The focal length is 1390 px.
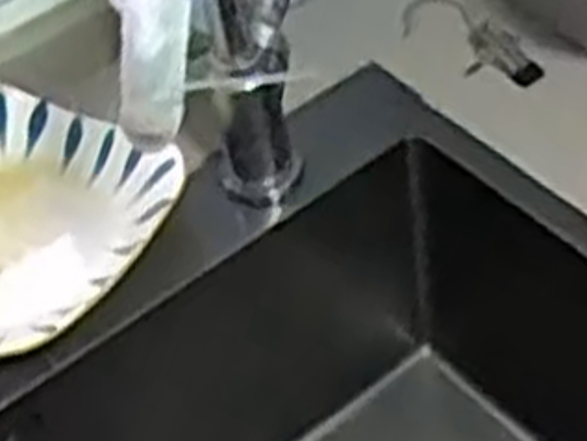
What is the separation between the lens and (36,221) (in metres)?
0.876

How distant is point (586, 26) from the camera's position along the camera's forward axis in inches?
35.93

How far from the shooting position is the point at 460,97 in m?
0.912

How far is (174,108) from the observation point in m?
0.626

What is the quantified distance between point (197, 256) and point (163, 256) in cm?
2.2

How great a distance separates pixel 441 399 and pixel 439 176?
0.563 feet

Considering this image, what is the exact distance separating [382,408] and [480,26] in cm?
27.0

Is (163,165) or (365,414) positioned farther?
(365,414)

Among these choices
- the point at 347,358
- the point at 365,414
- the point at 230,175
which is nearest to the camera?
the point at 230,175

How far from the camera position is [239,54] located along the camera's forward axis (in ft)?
2.649

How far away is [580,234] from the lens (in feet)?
2.707

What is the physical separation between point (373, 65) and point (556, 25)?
0.127 metres

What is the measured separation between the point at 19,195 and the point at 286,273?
220mm

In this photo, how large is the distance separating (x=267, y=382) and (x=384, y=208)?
21.3 cm

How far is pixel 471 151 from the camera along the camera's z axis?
0.875 meters

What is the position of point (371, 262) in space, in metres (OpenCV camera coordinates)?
(0.055, 0.029, 0.980)

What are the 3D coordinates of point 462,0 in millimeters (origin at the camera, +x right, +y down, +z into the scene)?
(118, -154, 968)

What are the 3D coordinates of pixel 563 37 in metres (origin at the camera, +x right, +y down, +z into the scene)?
(0.181, -0.123, 0.922)

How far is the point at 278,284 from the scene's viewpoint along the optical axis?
1033mm

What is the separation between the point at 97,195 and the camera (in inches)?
34.59

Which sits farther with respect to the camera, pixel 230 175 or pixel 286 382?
pixel 286 382

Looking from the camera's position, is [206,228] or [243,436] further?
[243,436]

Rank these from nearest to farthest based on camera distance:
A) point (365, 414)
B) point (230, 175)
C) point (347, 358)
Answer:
point (230, 175) < point (365, 414) < point (347, 358)
